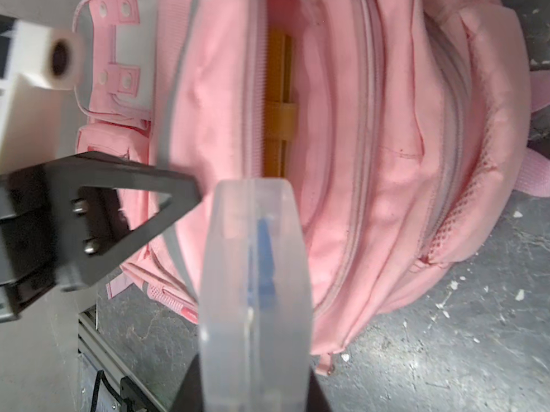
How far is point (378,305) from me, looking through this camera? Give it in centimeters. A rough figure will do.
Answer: Close to 23 cm.
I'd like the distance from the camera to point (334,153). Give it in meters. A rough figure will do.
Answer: Maybe 0.22 m.
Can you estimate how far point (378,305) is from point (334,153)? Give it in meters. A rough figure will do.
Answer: That's roughly 0.09 m.
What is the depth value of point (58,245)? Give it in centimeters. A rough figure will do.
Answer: Its depth is about 20 cm.
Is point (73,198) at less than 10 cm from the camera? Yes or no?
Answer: No.
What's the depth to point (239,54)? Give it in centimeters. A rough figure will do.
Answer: Its depth is about 18 cm.
